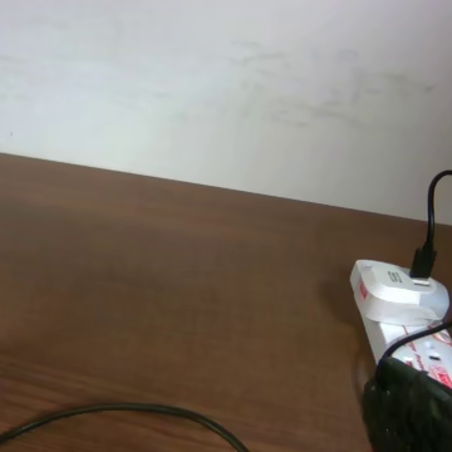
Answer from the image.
Depth of the socket at pixel 435,362 from the viewer (centimetres)? -> Roughly 31.5 centimeters.
Sideways, where's the socket at pixel 435,362 compared to the fingertips (centimetres)? -> 19.8 centimeters to the right.
